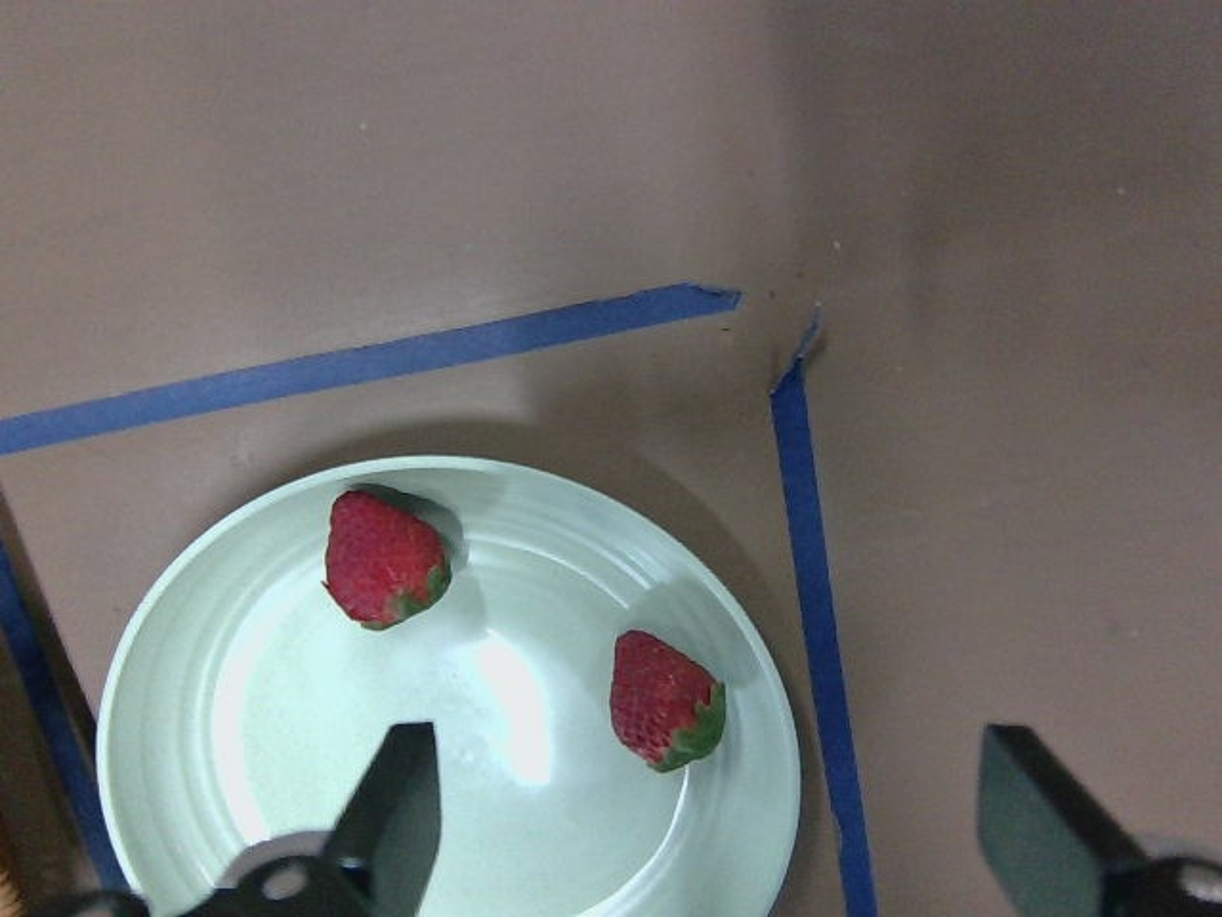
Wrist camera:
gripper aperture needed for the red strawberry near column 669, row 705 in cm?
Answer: 3.4
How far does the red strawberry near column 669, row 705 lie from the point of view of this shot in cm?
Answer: 23.9
